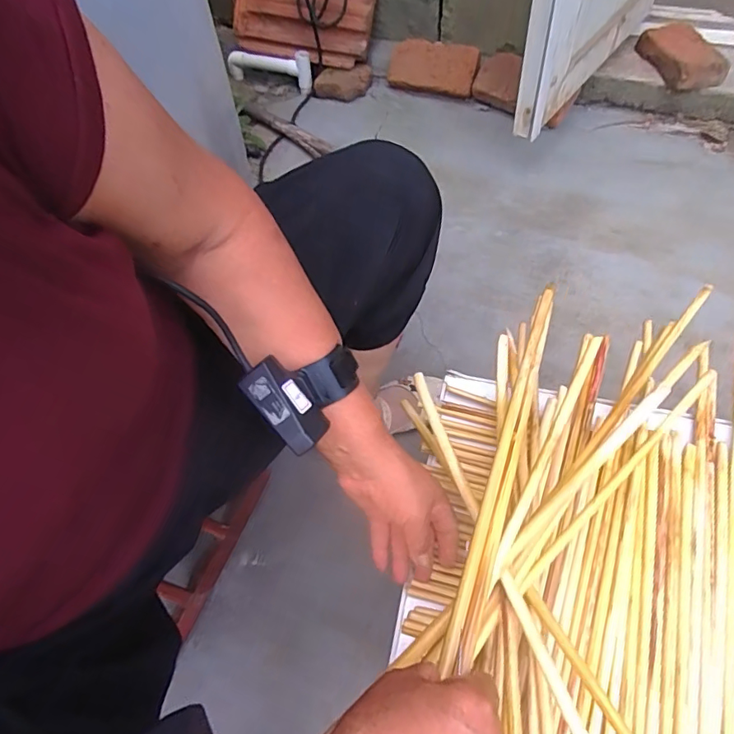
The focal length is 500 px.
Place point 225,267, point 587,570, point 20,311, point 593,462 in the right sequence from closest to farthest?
point 20,311
point 225,267
point 593,462
point 587,570

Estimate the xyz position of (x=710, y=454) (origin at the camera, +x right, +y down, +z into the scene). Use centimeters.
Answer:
(36.3, 9.3, 53.1)

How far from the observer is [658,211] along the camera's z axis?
1.074m

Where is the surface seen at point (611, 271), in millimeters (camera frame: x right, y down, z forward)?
(489, -190, 1003)

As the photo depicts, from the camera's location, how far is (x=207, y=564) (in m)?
0.745

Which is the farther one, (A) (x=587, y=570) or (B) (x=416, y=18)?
(B) (x=416, y=18)

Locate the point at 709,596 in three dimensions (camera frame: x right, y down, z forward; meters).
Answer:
(0.319, 0.214, 0.467)

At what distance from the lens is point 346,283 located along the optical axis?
528 millimetres

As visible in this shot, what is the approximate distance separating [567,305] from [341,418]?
73.8 cm

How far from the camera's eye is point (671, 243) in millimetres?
1028

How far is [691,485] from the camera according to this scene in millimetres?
516

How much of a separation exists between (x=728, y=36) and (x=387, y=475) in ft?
4.905

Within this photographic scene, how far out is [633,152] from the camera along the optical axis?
119.0 centimetres

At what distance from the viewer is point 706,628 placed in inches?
17.83

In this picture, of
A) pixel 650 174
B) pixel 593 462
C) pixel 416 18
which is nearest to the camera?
pixel 593 462

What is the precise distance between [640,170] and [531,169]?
0.804ft

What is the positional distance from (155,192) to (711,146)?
1.372 m

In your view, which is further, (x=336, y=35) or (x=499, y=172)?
(x=336, y=35)

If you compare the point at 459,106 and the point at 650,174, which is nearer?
the point at 650,174

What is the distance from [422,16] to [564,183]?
597 mm

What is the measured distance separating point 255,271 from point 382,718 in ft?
0.916

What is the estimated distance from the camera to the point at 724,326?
0.903m

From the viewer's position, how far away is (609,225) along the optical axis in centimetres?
106.9
